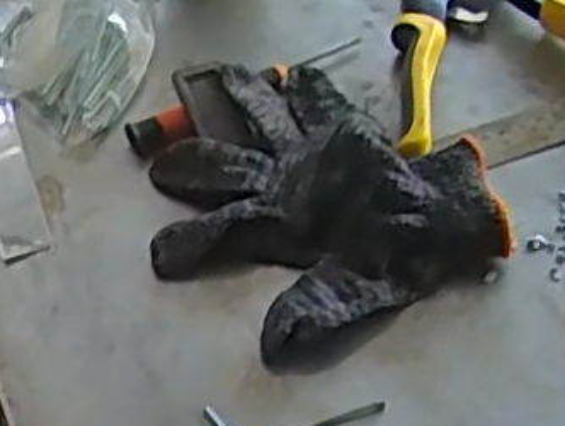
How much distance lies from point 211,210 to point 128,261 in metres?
0.049

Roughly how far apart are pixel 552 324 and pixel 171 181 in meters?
0.205

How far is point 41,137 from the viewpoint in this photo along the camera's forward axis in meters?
0.591

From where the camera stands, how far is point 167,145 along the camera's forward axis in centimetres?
55.9

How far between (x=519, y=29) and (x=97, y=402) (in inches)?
12.97

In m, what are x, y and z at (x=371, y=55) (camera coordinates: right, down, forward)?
(0.052, -0.091, 0.615)

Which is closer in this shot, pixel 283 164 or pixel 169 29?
pixel 283 164

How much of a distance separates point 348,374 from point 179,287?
95mm

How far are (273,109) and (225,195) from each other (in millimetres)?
58

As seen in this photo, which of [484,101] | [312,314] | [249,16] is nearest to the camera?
[312,314]

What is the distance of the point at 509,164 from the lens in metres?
0.551

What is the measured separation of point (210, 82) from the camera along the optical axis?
57.3 centimetres

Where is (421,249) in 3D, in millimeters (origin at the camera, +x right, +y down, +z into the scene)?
(66, 17, 499)

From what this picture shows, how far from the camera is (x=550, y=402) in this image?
0.459m

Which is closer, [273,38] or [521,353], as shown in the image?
[521,353]

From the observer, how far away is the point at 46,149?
1.881 feet

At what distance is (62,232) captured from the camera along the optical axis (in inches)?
21.13

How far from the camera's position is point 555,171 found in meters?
0.548

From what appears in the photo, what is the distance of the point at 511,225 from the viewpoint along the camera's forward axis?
49.7 centimetres

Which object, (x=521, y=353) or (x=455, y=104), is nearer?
(x=521, y=353)

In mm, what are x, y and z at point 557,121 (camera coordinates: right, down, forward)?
(147, -49, 568)

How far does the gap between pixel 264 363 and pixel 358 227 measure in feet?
0.263

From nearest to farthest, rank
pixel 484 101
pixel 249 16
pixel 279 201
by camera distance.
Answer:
pixel 279 201 < pixel 484 101 < pixel 249 16
